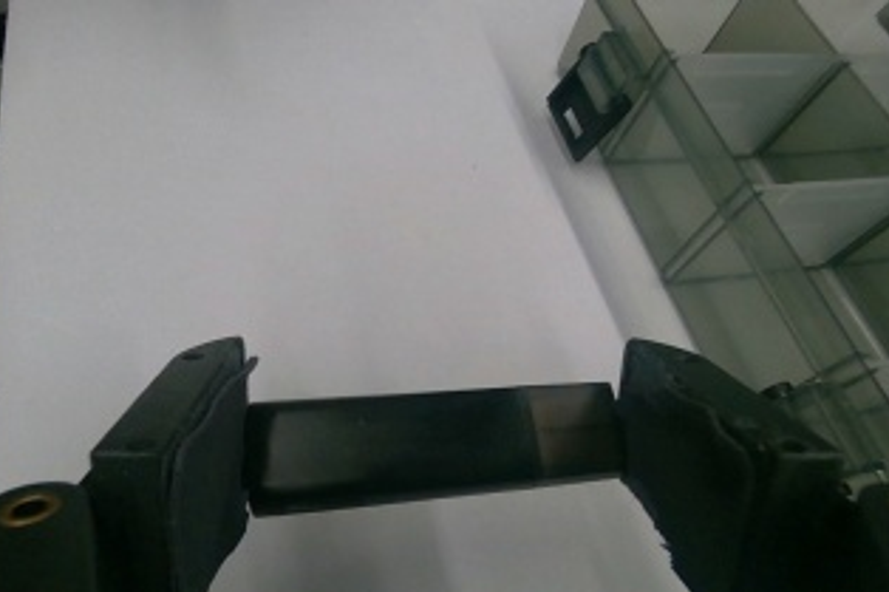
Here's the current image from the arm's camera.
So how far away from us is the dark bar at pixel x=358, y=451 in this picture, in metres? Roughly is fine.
0.08 metres.
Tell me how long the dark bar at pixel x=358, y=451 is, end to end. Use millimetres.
51 millimetres.
